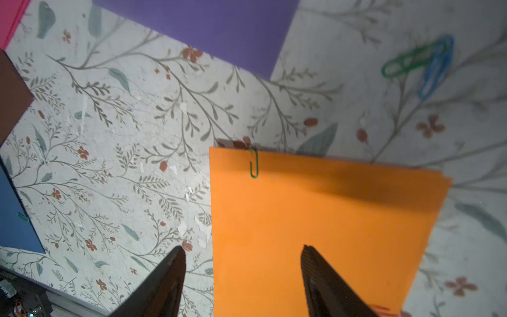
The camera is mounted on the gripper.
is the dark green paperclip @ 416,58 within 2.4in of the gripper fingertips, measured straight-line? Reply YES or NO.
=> NO
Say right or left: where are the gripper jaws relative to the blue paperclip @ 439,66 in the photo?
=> Left
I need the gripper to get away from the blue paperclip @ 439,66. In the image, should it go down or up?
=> Down
